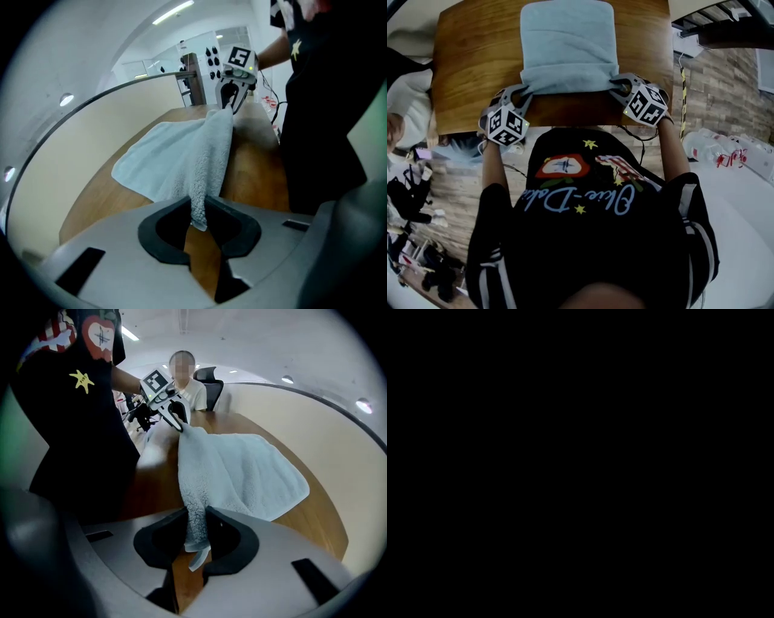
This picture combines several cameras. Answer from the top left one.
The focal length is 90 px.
**Question:** depth of the spot at 198,93
A rough figure will do.
**Answer:** 1124 mm.

**Question:** Depth-wise, the spot at 269,138 or the spot at 264,169: which comes first?
**Answer:** The spot at 264,169 is in front.

**Question:** Do you think the spot at 264,121 or the spot at 161,111 is closer to the camera?
**Answer:** The spot at 264,121 is nearer.

**Question:** i need the depth for the spot at 225,180
A rough figure will do.
**Answer:** Roughly 151 mm from the viewpoint.

